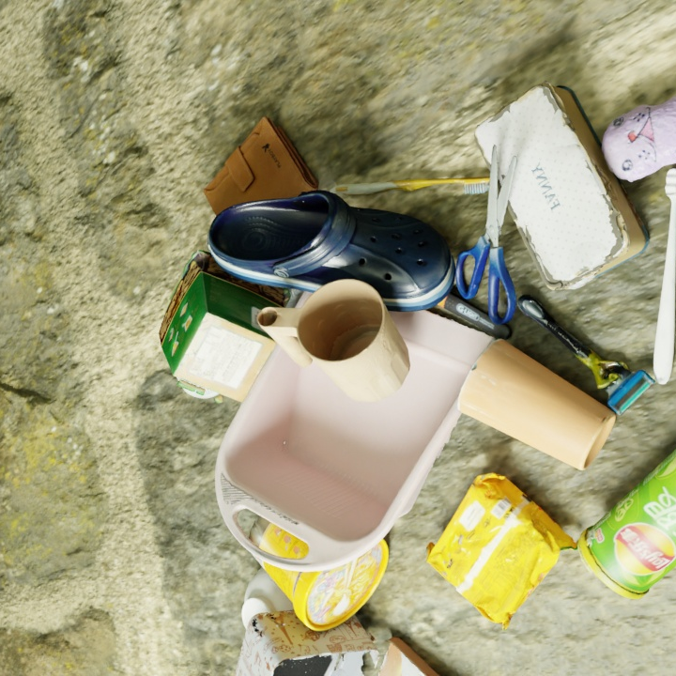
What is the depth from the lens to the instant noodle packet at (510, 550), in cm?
82.4
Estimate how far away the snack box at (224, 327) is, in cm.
88.5
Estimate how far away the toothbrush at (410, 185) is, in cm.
86.7
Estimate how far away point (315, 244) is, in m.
0.788
